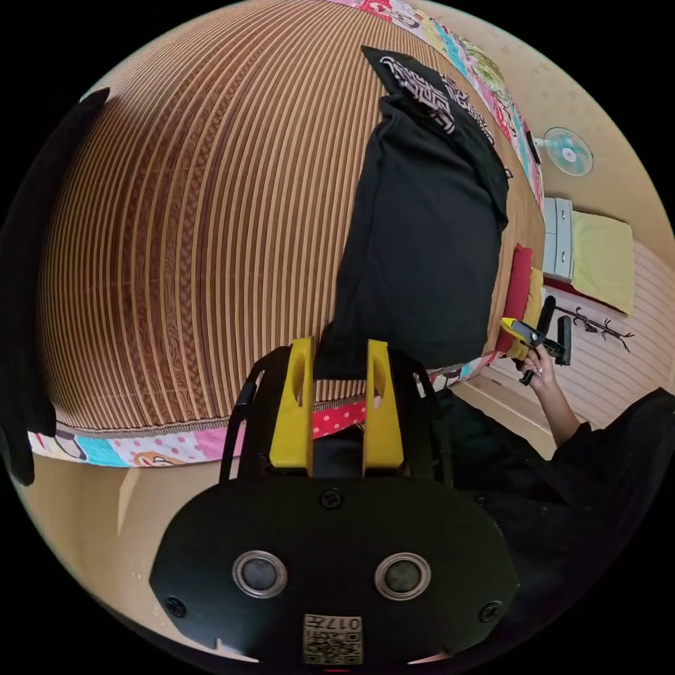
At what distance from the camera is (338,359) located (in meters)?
0.245

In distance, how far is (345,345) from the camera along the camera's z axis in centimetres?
24.4

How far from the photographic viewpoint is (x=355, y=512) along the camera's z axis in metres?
0.043

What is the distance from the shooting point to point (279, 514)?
41 millimetres

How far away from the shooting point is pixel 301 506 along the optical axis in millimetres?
44

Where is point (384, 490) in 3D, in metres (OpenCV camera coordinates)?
(0.013, 0.042, 0.048)

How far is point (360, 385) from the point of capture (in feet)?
0.969

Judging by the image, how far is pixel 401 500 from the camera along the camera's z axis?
4.5 centimetres

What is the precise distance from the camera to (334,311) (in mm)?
230

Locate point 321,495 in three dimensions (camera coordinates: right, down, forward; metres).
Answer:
(-0.005, 0.043, 0.047)

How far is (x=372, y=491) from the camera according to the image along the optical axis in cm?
4.8

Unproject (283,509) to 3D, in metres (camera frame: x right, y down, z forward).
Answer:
(-0.016, 0.045, 0.043)
